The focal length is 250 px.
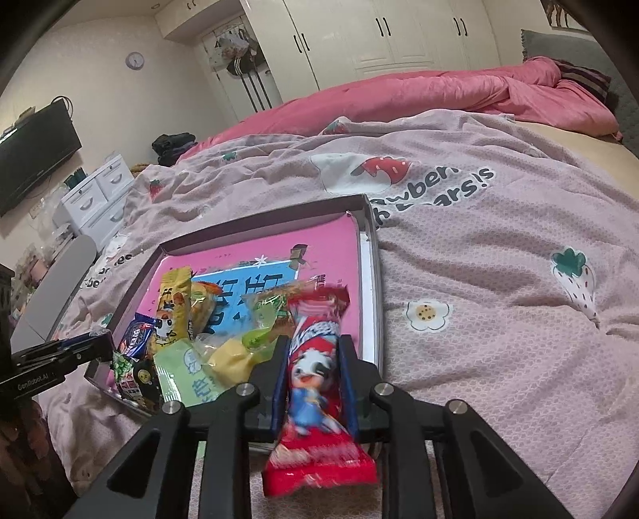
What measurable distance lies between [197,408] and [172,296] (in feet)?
0.38

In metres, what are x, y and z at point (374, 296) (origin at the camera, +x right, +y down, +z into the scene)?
(0.043, 0.012, 0.176)

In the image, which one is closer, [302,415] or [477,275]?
[302,415]

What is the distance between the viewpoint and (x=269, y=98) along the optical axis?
2476mm

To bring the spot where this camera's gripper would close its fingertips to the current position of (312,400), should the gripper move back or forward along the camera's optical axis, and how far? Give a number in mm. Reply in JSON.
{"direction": "back", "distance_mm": 48}

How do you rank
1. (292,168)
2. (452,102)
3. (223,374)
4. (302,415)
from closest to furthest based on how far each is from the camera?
(302,415)
(223,374)
(292,168)
(452,102)

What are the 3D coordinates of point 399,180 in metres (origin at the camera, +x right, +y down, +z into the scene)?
(0.097, -0.115, 0.258)

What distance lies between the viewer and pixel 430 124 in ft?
1.14

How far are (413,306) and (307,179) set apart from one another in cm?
25.8

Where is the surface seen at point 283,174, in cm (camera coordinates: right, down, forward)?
(-5.3, -16.8, 36.7)

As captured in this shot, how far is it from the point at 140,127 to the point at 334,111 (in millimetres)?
2099

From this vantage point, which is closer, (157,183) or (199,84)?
(157,183)

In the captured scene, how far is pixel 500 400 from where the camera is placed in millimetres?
91

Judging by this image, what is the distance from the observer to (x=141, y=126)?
146.4 centimetres

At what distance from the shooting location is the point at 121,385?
13.9cm

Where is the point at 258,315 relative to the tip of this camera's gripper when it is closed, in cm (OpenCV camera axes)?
(-3.9, -1.2, 3.1)

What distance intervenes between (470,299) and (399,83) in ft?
2.22

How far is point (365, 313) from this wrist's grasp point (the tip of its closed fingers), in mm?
54

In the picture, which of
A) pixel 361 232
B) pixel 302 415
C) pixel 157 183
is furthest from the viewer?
pixel 157 183

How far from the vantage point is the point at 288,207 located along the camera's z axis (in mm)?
264

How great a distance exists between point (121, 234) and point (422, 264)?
699 mm

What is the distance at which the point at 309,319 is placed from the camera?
12.3 cm

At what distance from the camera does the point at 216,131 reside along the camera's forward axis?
8.277 ft

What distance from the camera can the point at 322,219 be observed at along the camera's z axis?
261mm

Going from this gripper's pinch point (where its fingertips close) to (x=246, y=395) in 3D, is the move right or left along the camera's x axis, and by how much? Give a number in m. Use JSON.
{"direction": "left", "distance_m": 0.025}

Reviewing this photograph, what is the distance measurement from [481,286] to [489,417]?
100mm

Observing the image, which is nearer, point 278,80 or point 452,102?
point 452,102
